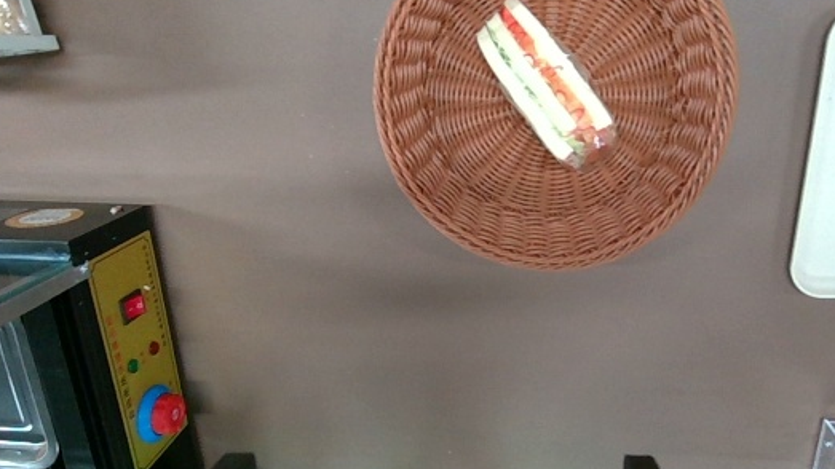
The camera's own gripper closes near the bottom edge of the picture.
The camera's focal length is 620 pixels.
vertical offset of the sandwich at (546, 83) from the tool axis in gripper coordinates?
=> up 13.5 cm
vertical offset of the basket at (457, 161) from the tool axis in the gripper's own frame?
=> up 7.8 cm
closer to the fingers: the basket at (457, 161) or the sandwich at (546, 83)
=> sandwich
